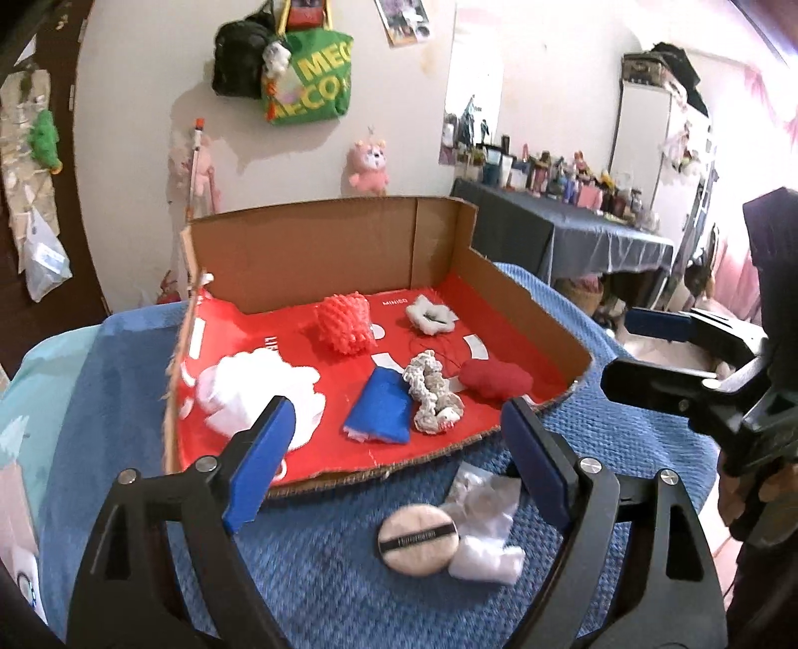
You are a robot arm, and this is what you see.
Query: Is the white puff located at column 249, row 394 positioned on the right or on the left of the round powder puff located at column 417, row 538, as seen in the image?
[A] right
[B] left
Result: B
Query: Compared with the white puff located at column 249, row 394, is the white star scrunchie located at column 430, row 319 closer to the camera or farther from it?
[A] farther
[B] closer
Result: A
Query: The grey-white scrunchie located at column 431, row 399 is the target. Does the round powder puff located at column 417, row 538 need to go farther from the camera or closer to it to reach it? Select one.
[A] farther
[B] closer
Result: A
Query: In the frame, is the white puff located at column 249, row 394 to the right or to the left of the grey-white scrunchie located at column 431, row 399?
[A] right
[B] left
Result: B
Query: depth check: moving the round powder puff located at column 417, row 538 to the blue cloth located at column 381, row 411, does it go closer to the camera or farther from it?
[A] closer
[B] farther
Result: B
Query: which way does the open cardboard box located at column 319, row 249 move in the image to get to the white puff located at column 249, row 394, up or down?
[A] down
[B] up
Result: A
